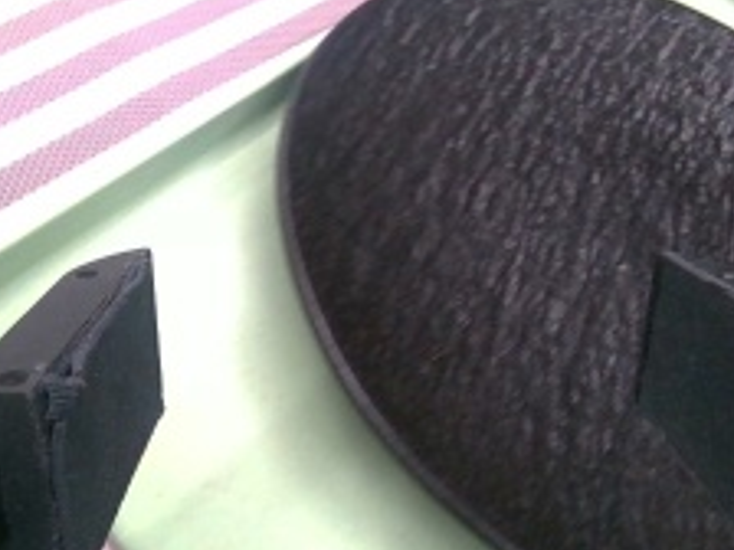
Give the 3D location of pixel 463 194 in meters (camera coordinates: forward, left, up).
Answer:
(0.198, -0.026, 0.022)

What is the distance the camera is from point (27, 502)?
6.8cm

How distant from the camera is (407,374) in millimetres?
160

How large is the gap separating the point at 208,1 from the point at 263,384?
0.137 m

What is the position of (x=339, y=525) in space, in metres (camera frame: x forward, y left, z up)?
(0.153, 0.006, -0.054)

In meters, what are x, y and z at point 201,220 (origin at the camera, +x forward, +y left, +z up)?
(0.184, 0.044, 0.014)

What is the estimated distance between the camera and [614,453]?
0.166 m

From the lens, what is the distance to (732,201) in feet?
0.743

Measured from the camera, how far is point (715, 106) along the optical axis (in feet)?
0.790

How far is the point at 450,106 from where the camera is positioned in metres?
0.211

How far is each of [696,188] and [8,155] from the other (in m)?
0.201

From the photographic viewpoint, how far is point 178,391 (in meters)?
0.159

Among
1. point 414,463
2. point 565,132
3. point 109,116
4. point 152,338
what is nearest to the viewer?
point 152,338

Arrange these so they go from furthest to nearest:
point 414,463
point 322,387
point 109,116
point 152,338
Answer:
point 109,116 > point 322,387 > point 414,463 > point 152,338

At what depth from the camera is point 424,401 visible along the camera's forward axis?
0.157 m

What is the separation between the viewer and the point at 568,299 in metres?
0.190

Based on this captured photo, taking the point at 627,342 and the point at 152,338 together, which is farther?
the point at 627,342

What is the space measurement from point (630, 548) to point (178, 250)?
0.406 feet

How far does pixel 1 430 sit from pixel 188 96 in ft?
0.524

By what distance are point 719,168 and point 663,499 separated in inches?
4.66

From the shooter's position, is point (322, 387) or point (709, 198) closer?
point (322, 387)

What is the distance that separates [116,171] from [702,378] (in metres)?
0.137

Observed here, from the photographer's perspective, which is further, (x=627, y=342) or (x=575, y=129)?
(x=575, y=129)
